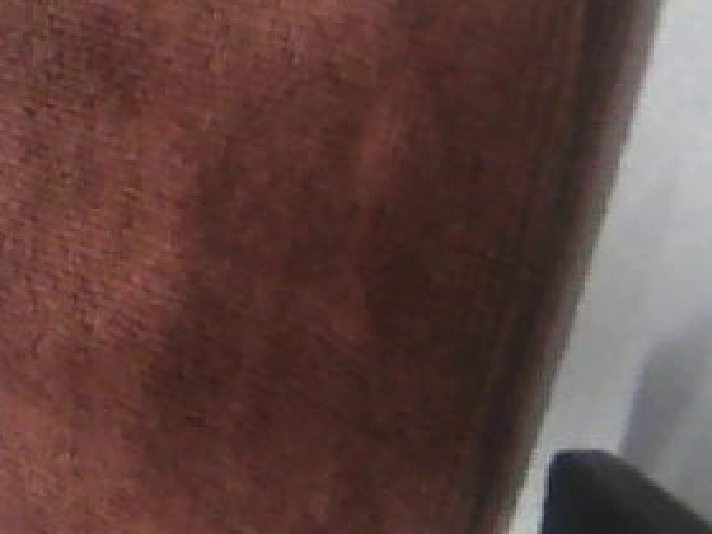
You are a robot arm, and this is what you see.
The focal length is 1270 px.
**Question:** Give me the depth of pixel x=517, y=367. Answer in a sentence.
**Answer:** The depth at pixel x=517, y=367 is 5.0 in.

**Question:** Give me the depth of pixel x=181, y=349. Answer in a sentence.
**Answer:** The depth at pixel x=181, y=349 is 5.8 in.

**Question:** Give me the depth of pixel x=573, y=369. Answer in a sentence.
**Answer:** The depth at pixel x=573, y=369 is 5.0 in.

**Question:** Give me the depth of pixel x=504, y=380. Answer in a sentence.
**Answer:** The depth at pixel x=504, y=380 is 5.1 in.

